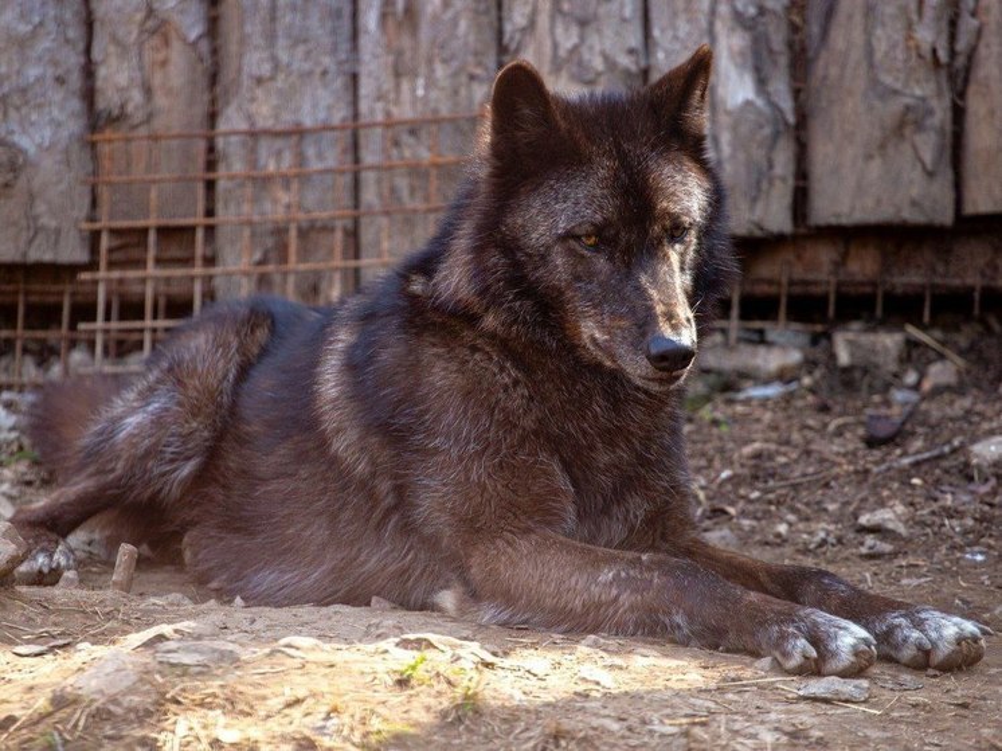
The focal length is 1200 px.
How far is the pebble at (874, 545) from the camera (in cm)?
503.1
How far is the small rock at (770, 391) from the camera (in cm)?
677.3
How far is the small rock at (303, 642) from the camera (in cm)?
299.8
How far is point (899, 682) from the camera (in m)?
3.248
